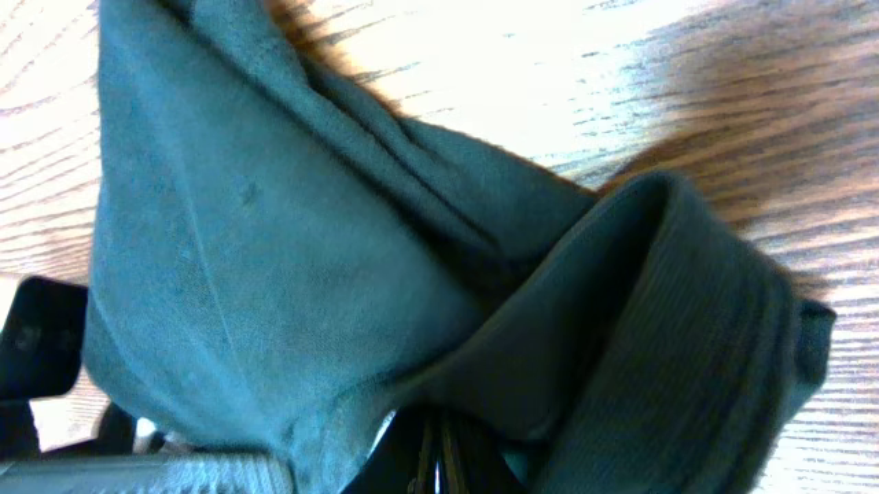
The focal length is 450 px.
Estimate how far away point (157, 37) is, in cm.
11.4
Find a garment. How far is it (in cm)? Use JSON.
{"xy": [355, 269], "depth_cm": 11.3}
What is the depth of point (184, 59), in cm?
11.4
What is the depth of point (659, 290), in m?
0.085
